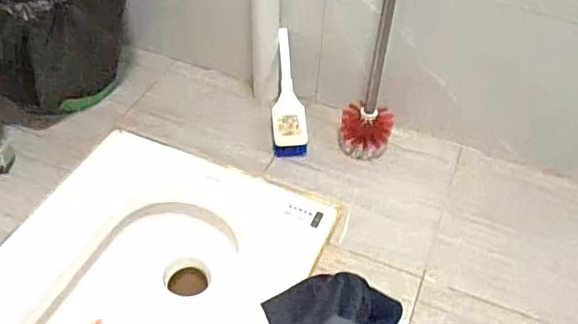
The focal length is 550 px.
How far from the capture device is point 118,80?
1046mm

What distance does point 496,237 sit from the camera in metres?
0.838

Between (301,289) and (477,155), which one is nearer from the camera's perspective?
(301,289)

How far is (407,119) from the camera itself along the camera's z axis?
95.4cm

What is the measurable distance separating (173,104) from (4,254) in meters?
0.388

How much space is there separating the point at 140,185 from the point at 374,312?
494 mm

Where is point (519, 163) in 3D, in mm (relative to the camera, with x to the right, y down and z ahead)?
(390, 2, 924)

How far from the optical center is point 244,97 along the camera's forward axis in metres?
1.028

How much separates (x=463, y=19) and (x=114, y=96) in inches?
24.62

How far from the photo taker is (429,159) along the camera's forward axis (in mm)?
927

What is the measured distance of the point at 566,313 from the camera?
0.761m

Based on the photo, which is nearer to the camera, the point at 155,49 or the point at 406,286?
the point at 406,286

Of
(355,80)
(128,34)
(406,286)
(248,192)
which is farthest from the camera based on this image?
(128,34)

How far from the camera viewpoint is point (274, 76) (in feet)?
3.189

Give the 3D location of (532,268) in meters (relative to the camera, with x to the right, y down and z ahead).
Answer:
(0.357, 0.157, 0.804)

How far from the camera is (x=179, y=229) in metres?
0.934

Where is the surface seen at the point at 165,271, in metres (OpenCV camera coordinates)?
(-0.211, 0.187, 0.930)

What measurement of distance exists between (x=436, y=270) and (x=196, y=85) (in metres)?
0.556

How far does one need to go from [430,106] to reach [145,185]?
0.494 meters

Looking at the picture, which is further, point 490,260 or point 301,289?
point 490,260

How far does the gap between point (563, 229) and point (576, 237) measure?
2.1cm

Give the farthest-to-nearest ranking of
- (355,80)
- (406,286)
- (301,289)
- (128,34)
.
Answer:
(128,34)
(355,80)
(406,286)
(301,289)

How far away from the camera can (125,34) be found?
1081 millimetres
